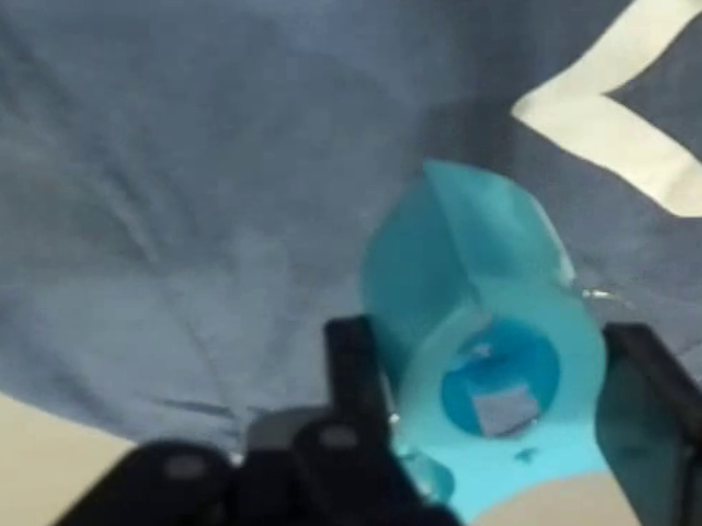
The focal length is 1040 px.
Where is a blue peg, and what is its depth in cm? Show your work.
Location: (511, 264)
Edges: (446, 161), (522, 490)
Span in pixels = √((522 - 446)² + (490 - 161)²) = 338 px
Actual span ≈ 5.2 cm
Distance = focal length · actual span / span in pixels = 1040 · 5.2 / 338 = 16.0 cm
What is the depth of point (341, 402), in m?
0.14
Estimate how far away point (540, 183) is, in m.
0.25
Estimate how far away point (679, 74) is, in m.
0.22
